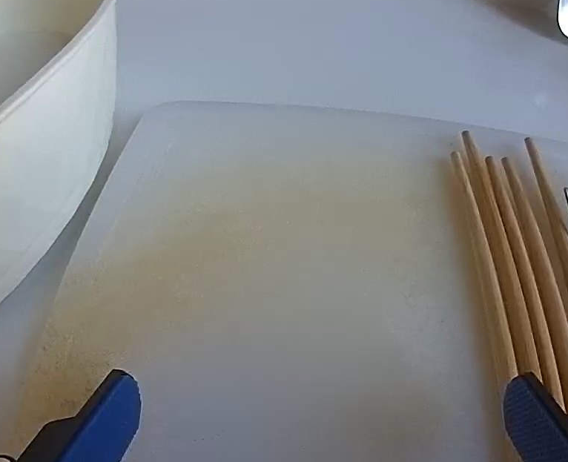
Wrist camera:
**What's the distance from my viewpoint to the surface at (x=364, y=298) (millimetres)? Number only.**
150

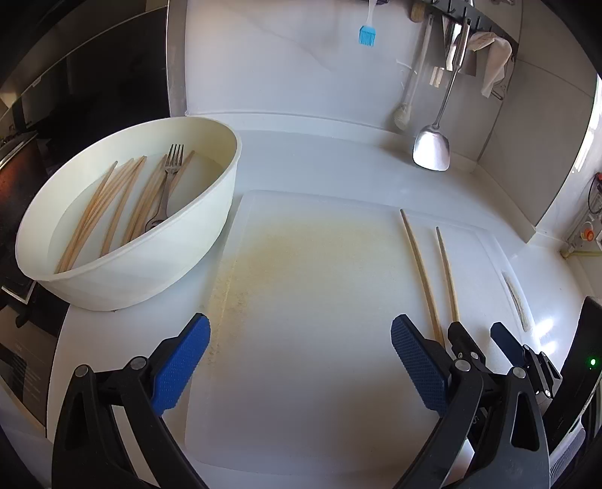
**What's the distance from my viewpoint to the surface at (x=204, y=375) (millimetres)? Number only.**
130

